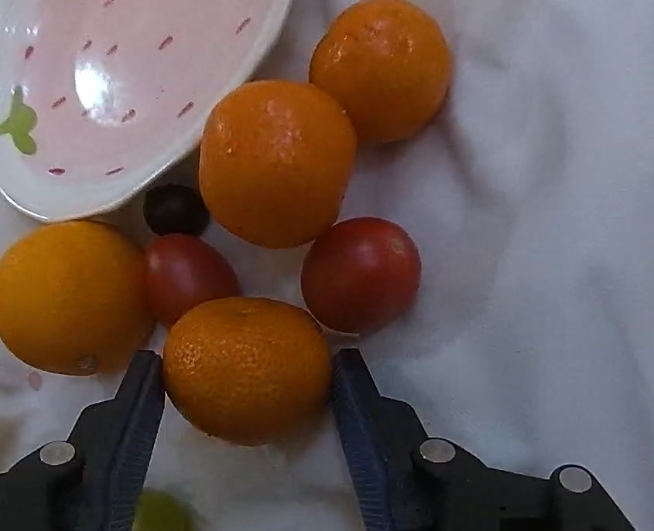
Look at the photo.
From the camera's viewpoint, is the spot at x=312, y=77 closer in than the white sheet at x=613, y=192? No.
